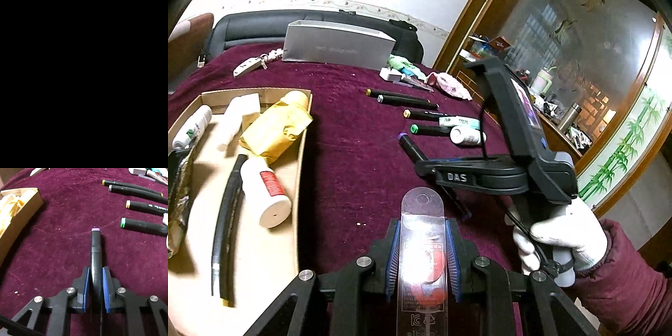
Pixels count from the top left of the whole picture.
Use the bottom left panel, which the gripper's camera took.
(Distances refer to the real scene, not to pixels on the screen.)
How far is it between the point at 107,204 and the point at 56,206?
10.0 centimetres

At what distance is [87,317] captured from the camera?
0.354 ft

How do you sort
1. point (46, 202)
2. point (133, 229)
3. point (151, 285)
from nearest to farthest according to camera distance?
point (151, 285) < point (133, 229) < point (46, 202)

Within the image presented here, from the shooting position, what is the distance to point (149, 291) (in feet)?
0.36

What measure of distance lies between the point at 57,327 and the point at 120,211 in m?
0.18

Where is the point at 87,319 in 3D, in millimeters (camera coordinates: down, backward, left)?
(80, -107, -2)

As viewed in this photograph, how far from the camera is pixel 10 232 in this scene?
0.480 ft

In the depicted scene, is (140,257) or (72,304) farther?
(140,257)

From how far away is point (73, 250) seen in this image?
0.15 metres

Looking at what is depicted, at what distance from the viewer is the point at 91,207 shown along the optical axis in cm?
17.9

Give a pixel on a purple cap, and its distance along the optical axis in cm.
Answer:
[95, 249], 12.8 cm

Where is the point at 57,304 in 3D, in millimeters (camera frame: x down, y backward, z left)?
(36, -67, 19)

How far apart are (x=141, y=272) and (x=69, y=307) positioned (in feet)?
0.33

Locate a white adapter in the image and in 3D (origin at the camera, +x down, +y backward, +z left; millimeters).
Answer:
(136, 169), at (-236, -209, -147)

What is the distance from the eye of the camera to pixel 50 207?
0.636ft

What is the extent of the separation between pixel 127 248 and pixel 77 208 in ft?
0.37

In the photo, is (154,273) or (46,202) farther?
(46,202)

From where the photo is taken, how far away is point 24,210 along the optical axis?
0.16 meters

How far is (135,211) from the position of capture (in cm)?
16.3
